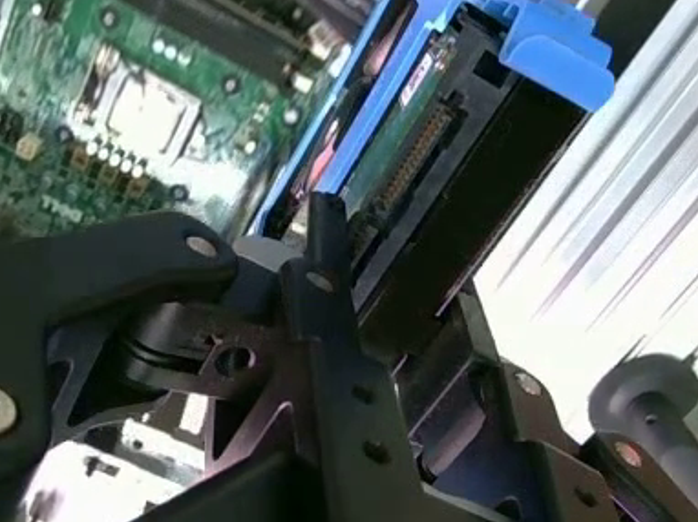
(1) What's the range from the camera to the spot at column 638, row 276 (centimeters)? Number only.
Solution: 49.9
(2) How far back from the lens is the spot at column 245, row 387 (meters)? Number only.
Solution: 0.112
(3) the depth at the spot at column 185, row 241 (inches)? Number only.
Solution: 4.4
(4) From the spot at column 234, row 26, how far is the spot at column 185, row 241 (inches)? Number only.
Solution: 12.4
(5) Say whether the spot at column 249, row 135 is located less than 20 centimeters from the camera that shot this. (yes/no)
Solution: No
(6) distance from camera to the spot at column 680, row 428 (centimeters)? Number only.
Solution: 49.7
